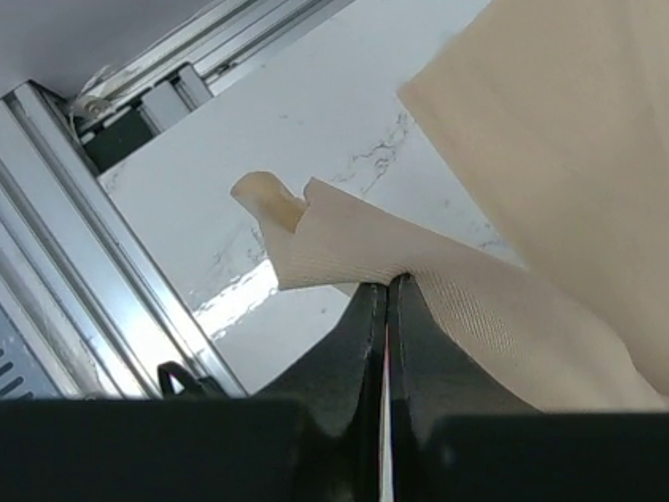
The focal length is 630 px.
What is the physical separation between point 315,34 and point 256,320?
186 millimetres

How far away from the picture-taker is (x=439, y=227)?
39.1 cm

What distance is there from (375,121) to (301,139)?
49mm

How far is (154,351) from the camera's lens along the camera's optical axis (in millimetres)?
397

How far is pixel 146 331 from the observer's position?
1.305 feet

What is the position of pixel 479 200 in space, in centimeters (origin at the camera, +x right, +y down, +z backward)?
(9.2, -3.2, -39.0)

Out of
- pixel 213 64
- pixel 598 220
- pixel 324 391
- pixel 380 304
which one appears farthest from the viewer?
pixel 213 64

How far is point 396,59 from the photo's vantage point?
396mm

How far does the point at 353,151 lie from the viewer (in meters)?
0.395

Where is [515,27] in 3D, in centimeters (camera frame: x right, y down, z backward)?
(11.9, -14.7, -39.2)

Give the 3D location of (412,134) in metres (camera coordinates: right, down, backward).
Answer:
(0.050, -0.075, -0.394)

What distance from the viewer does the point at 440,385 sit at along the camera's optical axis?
0.276ft

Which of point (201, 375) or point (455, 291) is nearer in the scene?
point (455, 291)

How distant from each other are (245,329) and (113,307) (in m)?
0.082

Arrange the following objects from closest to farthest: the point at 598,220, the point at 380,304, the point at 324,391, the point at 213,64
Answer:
the point at 324,391, the point at 380,304, the point at 598,220, the point at 213,64

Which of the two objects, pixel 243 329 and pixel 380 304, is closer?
pixel 380 304

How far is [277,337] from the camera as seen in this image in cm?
39.4

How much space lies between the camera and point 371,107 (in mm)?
396

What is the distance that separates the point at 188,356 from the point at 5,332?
0.363 ft

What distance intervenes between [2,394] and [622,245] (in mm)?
392

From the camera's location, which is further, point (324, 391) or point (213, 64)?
point (213, 64)

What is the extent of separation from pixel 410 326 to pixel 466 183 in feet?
0.970

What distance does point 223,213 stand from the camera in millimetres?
398
